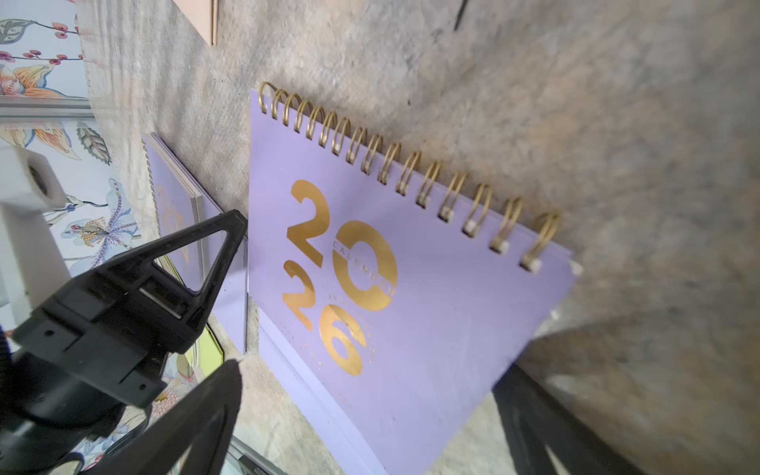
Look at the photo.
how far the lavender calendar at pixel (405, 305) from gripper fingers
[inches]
Something like 1.1 in.
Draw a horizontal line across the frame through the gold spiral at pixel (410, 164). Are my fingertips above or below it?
The fingertips appear below the gold spiral at pixel (410, 164) in the frame.
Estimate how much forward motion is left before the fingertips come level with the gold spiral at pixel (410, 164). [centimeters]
About 3.3 cm, forward only.
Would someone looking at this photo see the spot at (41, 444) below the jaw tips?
Yes.
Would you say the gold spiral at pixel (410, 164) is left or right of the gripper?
Right, I think.
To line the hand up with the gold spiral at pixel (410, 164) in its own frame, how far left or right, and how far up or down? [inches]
Shift 0.5 in to the right and 2.5 in up.
